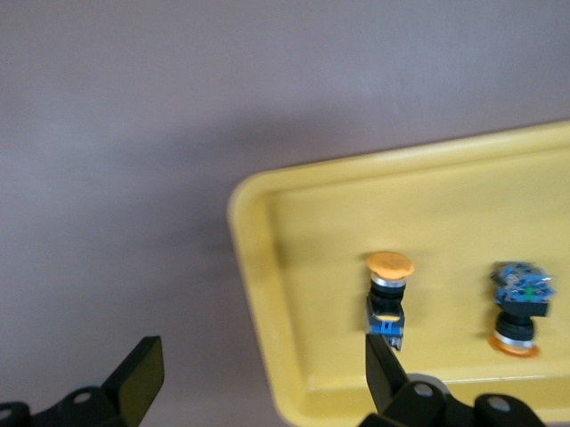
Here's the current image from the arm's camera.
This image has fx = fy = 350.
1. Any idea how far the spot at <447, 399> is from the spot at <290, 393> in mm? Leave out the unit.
269
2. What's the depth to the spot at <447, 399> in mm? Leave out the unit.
104
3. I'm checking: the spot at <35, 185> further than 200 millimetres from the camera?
yes
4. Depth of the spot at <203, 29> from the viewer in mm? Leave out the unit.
272
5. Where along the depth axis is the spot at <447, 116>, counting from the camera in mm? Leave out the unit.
268
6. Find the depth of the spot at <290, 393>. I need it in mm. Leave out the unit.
340
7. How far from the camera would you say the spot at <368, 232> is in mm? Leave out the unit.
307
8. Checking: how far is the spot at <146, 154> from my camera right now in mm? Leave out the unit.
310
